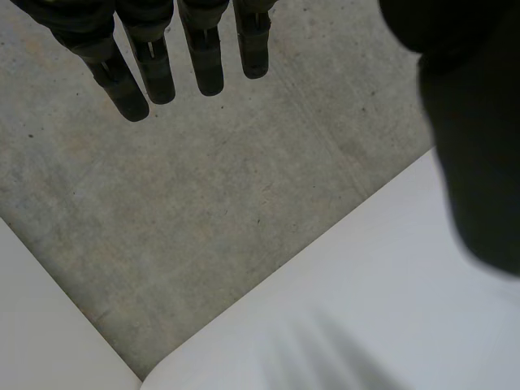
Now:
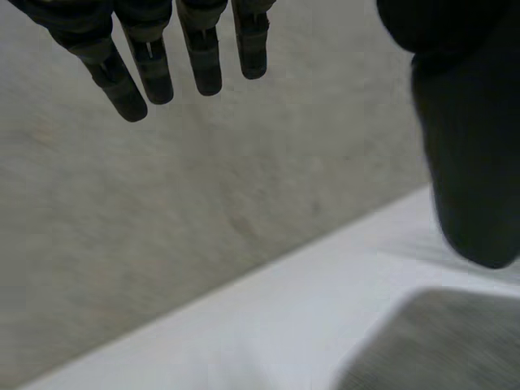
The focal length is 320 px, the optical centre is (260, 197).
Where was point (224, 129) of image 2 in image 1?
[310, 54]
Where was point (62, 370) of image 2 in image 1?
[226, 312]
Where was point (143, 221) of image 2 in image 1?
[257, 165]
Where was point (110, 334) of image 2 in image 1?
[256, 276]
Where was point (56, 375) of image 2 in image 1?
[223, 316]
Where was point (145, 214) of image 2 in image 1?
[257, 158]
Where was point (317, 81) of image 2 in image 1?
out of view
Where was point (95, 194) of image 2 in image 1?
[209, 150]
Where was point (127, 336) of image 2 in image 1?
[272, 275]
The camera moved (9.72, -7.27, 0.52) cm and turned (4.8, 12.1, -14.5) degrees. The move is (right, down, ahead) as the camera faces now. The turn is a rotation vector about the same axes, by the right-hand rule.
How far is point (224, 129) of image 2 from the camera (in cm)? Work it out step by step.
In image 1: (310, 54)
Lens distortion: small
Without the rotation = (310, 54) rotated by (-4.8, -12.1, 14.5) degrees = (271, 95)
Shift in x = 271 - 224 = 47 px
Pixels from centre = 271 - 260 = 11 px
Depth = (focal length * move right - pixels from centre * move ahead) / shift = (320 * 9.72 - 11 * 0.52) / 47 = (3110.4 - 5.72) / 47 = 3104.68 / 47 = 66.1 cm
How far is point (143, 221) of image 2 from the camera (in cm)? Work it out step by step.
In image 1: (257, 165)
Lens distortion: small
Without the rotation = (257, 165) rotated by (-4.8, -12.1, 14.5) degrees = (194, 183)
Shift in x = 194 - 143 = 51 px
Pixels from centre = 194 - 260 = -66 px
Depth = (focal length * move right - pixels from centre * move ahead) / shift = (320 * 9.72 - (-66) * 0.52) / 51 = (3110.4 - (-34.32)) / 51 = 3144.72 / 51 = 61.7 cm
